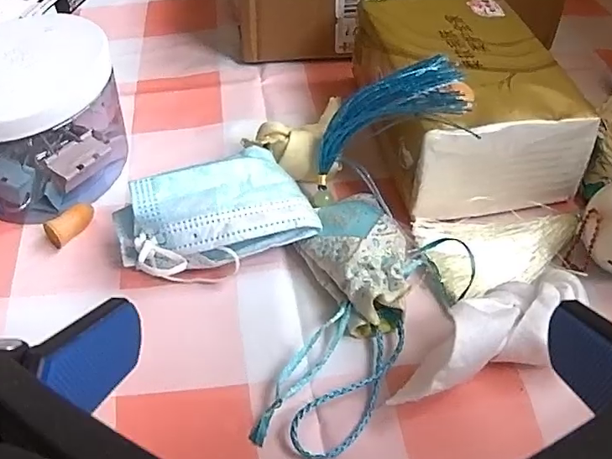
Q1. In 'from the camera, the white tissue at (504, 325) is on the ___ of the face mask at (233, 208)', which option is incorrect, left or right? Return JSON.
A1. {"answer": "left"}

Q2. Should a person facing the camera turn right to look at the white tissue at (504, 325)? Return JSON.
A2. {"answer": "no"}

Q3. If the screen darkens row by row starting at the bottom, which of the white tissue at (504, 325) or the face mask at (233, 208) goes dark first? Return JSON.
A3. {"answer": "the white tissue"}

